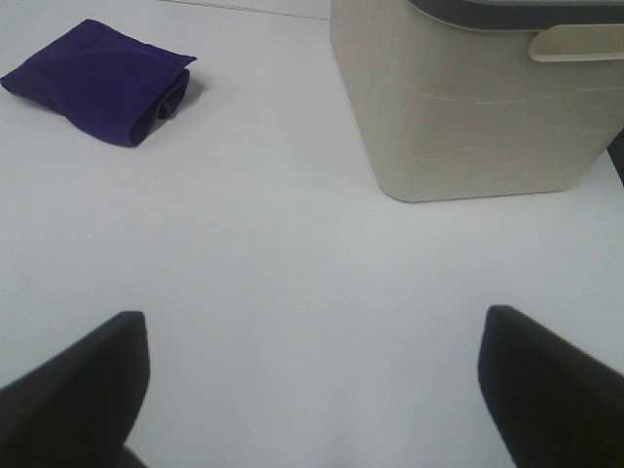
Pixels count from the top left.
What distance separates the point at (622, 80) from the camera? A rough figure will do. about 383 millimeters
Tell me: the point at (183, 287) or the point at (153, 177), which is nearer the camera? the point at (183, 287)
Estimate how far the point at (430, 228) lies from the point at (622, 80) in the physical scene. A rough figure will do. about 191 millimeters
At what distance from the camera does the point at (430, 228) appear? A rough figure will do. about 458 millimeters
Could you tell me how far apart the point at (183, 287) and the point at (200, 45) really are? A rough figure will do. about 351 millimeters
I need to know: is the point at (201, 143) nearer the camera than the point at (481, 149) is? no
